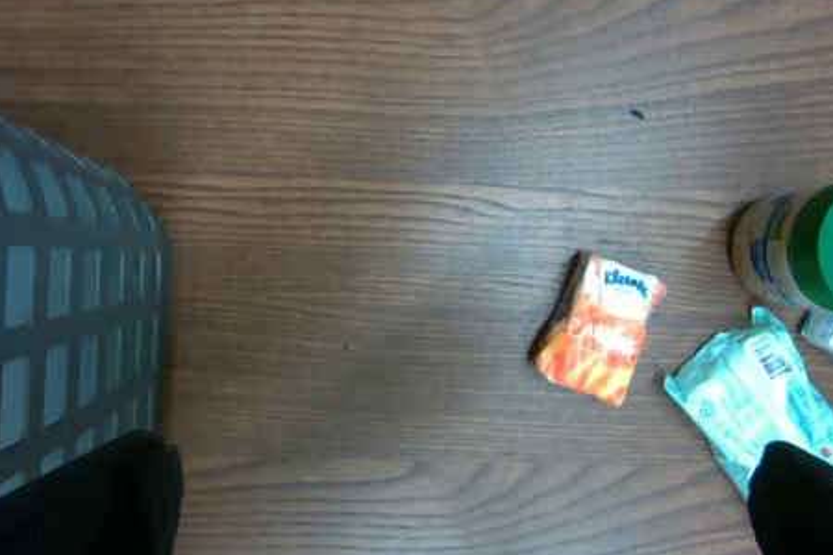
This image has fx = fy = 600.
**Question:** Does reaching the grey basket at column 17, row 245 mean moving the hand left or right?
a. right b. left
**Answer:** b

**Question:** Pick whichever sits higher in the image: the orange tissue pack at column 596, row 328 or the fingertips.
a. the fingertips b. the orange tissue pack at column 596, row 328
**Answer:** b

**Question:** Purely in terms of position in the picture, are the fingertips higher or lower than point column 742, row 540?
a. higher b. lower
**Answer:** a

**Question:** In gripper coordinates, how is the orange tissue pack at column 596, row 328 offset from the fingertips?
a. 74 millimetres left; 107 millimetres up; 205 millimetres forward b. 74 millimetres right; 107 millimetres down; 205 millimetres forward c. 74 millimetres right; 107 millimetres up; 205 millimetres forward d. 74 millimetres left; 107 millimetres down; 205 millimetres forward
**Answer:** b

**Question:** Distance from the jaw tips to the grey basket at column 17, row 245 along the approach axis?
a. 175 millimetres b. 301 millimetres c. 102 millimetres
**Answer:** c

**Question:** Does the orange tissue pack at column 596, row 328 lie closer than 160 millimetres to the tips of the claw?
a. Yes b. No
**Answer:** b

